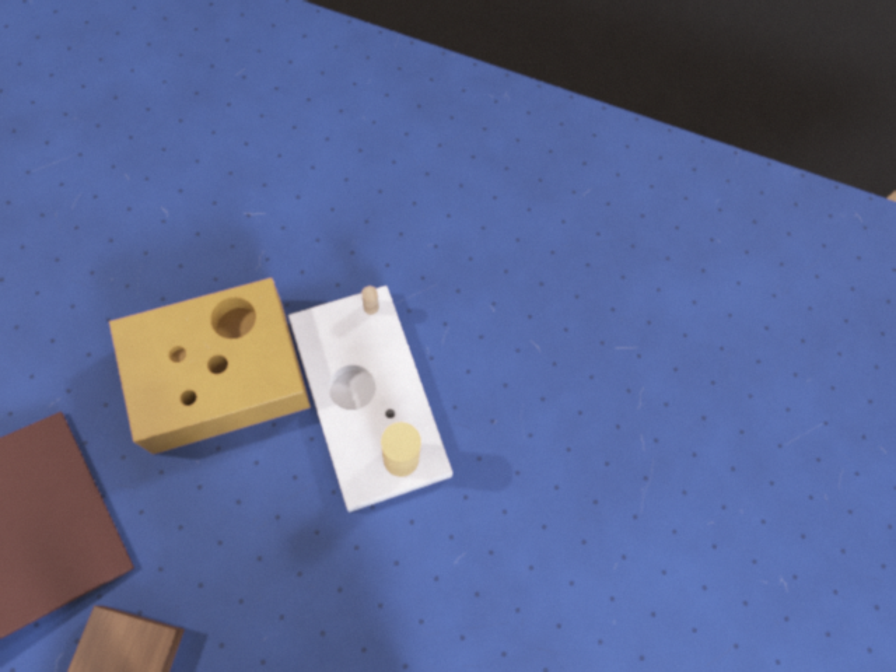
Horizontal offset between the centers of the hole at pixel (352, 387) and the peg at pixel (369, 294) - 2in
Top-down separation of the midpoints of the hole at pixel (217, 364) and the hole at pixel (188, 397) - 1in
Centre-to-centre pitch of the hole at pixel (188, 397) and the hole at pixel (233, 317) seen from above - 2in
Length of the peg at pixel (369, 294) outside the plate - 1in
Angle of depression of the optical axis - 70°
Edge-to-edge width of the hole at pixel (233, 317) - 1in
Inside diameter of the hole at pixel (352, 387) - 1in
